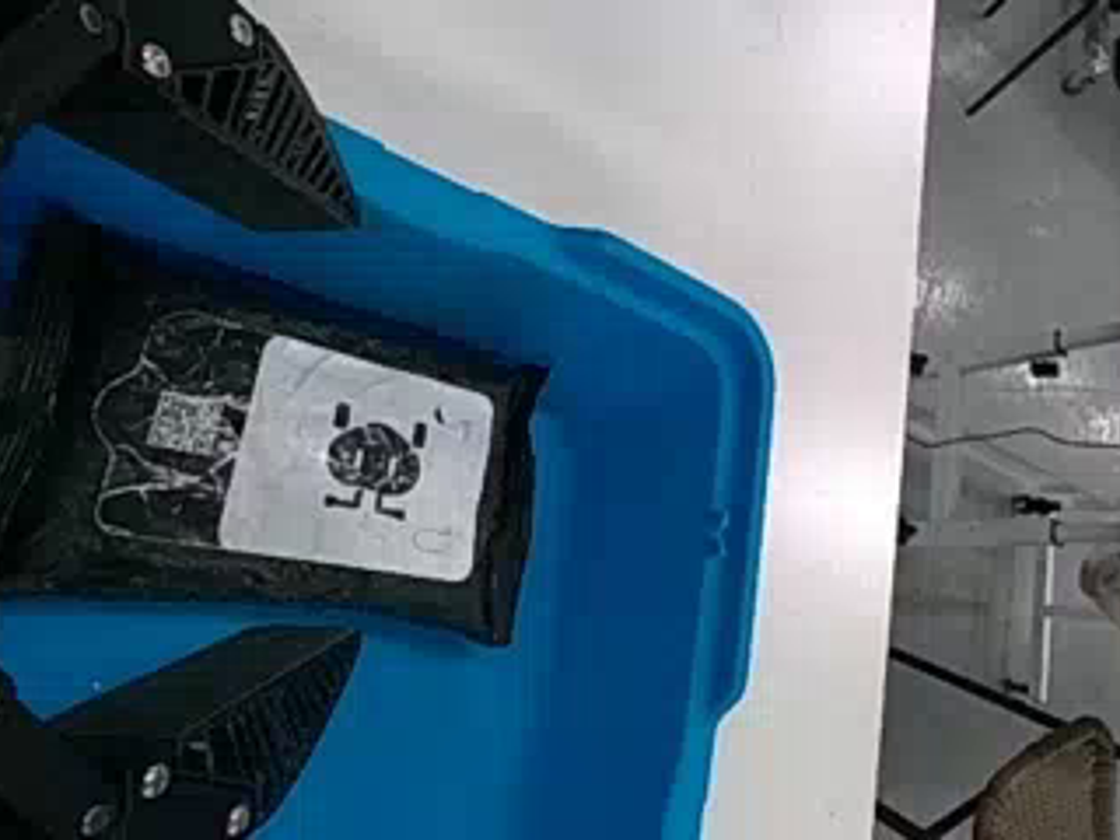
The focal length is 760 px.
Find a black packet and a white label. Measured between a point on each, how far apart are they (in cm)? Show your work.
Black packet: pixel (267, 446), depth ≈ 19.0 cm
White label: pixel (358, 470), depth ≈ 20.2 cm
Offset across the image ≈ 2.0 cm
Depth offset = 20.2 - 19.0 = 1.2 cm
Total distance = √(offset across the image² + depth offset²) = √(2.0² + 1.2²) = 2.3 cm
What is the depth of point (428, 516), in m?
0.21
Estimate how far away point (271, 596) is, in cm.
19.2
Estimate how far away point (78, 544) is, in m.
0.17
